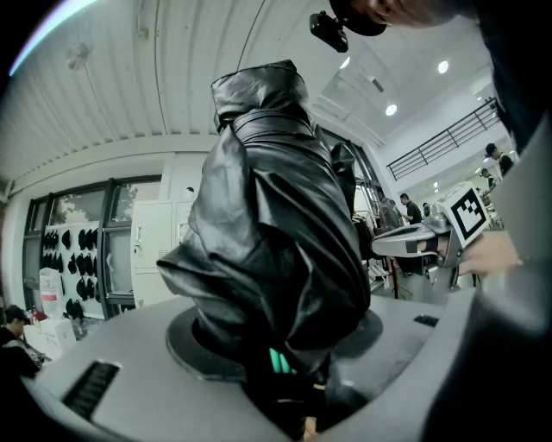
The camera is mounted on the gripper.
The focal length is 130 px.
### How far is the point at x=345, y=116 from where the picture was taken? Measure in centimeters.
It's roughly 339.7 cm from the lens.

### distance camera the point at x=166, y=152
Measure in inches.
It's 47.3 in away.

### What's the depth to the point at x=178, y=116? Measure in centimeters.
I'd say 101.7 cm.

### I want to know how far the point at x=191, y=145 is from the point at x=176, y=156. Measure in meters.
Around 0.227 m.

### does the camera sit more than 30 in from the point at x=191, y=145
yes

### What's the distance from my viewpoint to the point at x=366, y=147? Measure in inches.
Depth: 171.9 in.

